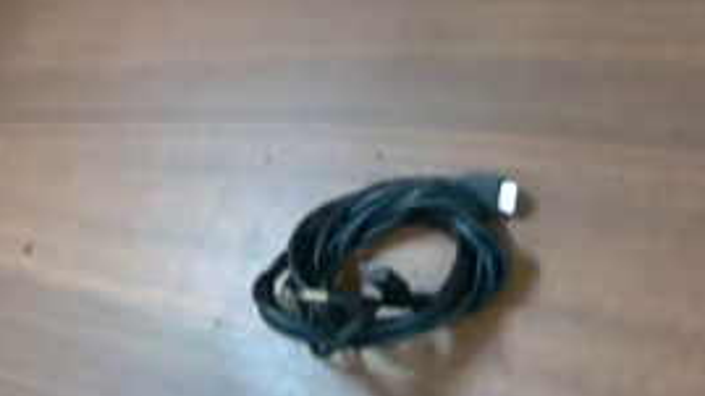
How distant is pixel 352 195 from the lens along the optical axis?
494 millimetres

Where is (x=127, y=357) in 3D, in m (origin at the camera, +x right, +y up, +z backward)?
(-0.146, -0.104, -0.539)

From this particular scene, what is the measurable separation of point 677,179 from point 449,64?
16.2 cm

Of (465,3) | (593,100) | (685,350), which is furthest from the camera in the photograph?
(465,3)

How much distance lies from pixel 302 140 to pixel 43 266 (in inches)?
8.74

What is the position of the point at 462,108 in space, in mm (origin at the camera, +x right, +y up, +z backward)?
(65, 52, -514)

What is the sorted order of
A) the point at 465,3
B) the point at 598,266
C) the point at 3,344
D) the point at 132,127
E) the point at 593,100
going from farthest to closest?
the point at 132,127
the point at 3,344
the point at 465,3
the point at 593,100
the point at 598,266

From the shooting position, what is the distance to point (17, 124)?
28.24 inches

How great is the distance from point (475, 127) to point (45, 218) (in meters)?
0.340

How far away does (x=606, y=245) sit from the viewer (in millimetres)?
433

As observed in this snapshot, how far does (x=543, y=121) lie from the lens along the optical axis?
19.05 inches

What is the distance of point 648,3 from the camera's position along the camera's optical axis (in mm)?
490

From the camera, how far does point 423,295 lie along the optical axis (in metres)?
0.450

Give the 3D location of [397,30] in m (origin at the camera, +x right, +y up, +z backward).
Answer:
(0.029, 0.109, -0.569)

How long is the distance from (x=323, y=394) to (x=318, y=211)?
0.105m

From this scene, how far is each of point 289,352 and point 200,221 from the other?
0.127m

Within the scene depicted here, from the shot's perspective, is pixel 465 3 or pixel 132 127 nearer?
pixel 465 3

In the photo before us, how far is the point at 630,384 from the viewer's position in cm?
39.5

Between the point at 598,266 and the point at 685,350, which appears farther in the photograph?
the point at 598,266

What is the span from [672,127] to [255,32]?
310 mm

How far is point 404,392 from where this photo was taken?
44.2 centimetres

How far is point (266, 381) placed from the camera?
0.484m

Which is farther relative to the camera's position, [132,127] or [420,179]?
[132,127]
